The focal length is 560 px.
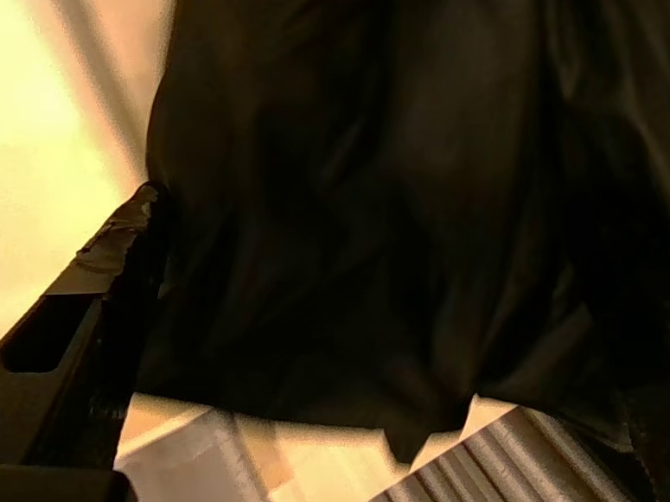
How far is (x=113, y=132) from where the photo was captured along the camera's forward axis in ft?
0.908

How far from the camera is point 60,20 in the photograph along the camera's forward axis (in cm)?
23.3

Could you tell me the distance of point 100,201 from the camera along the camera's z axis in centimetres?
29.9

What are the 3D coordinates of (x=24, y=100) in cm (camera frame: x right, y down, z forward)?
(-14.3, -6.9, 24.9)

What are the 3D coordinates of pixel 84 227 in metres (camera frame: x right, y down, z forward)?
(-0.139, -0.013, 0.304)

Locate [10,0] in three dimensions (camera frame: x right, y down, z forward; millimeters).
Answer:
(-133, -103, 221)

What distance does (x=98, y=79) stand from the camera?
10.07 inches

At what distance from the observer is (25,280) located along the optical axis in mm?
313

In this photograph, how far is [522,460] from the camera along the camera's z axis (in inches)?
19.33

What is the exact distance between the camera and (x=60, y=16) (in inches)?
9.13

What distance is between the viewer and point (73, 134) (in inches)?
10.61

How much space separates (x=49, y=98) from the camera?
253 mm
